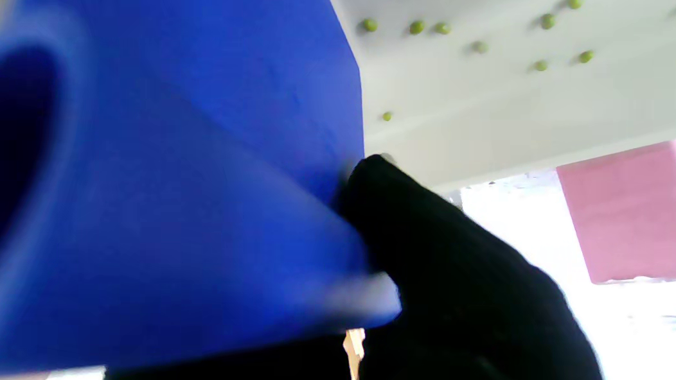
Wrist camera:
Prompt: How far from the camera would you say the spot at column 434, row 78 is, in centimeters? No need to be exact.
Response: about 17 centimeters

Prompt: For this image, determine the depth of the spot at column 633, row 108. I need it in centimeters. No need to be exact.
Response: about 17 centimeters

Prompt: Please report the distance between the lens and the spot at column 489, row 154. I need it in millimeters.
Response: about 197 millimeters

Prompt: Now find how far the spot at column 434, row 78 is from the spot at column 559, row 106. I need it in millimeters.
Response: about 66 millimeters

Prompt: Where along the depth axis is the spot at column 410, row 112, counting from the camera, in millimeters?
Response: about 196 millimeters

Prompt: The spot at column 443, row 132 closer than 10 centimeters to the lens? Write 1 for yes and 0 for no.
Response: 0

